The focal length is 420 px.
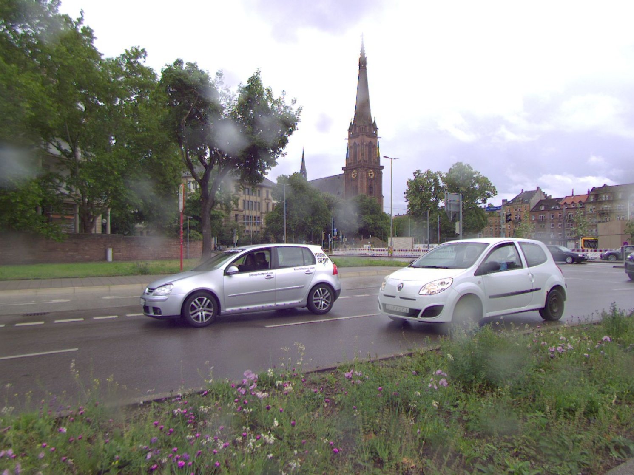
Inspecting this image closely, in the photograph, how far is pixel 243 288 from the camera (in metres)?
7.83

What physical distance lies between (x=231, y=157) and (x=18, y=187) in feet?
48.2

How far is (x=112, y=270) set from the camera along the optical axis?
51.7ft

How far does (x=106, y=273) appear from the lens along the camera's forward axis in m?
15.5

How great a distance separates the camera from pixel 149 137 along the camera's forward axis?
34353mm

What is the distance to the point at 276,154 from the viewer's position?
21961 mm

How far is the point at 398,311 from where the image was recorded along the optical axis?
759cm

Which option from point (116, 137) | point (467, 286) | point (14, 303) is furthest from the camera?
point (116, 137)

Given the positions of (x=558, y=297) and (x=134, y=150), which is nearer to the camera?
(x=558, y=297)

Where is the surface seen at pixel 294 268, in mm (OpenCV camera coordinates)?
(-473, 605, 8425)

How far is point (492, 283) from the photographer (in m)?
7.00

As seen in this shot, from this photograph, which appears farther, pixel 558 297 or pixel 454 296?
pixel 558 297

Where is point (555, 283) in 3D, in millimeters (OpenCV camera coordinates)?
(4326, 797, 7967)

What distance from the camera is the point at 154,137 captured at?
109ft

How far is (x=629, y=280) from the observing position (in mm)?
15520

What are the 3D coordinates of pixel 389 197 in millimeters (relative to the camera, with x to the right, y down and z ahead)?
(9227, -4999, 54680)

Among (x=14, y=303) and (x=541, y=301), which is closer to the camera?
(x=541, y=301)

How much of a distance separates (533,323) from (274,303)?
4576 mm

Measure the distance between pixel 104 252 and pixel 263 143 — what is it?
22418 mm

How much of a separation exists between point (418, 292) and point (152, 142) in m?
33.2

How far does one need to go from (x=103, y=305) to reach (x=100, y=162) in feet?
76.1

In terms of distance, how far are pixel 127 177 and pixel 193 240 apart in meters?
18.0

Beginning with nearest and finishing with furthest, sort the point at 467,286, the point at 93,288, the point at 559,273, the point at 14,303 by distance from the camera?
the point at 467,286, the point at 559,273, the point at 14,303, the point at 93,288
